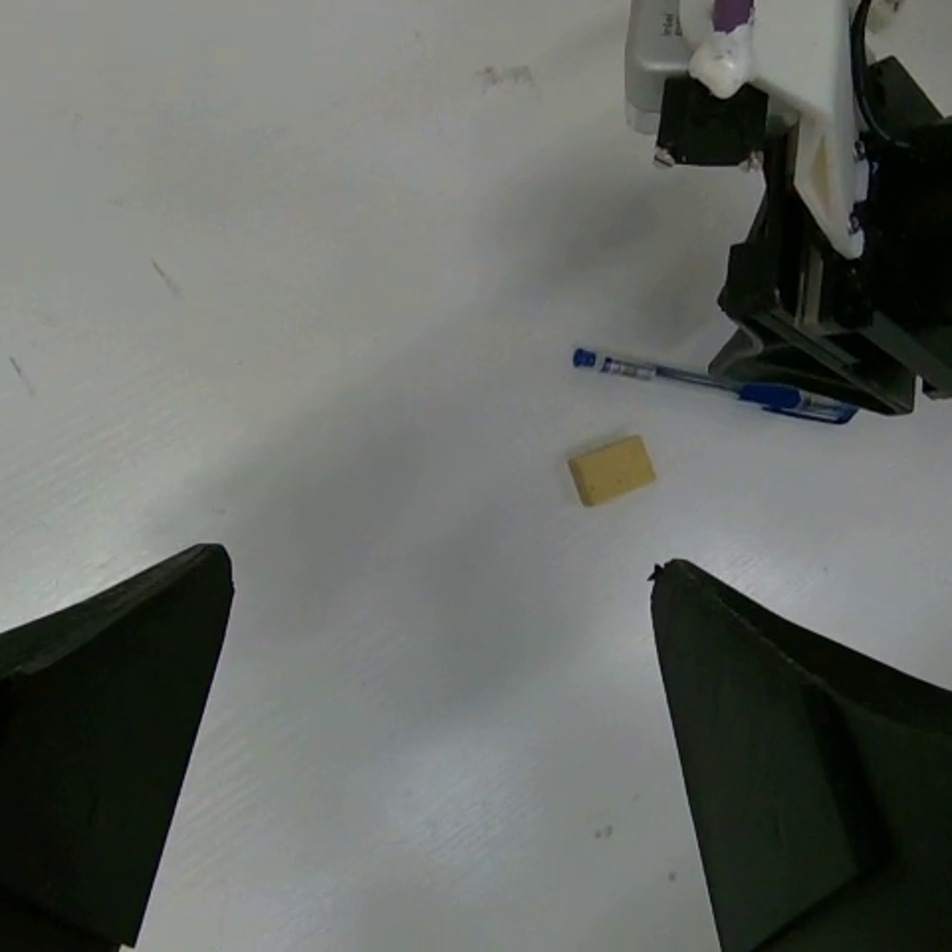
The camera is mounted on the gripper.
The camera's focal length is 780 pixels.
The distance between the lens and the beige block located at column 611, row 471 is 336 millimetres.
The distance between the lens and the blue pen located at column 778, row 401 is 367 millimetres.
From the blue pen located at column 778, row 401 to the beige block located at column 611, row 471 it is 96 millimetres.
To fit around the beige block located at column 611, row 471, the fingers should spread 21 millimetres.
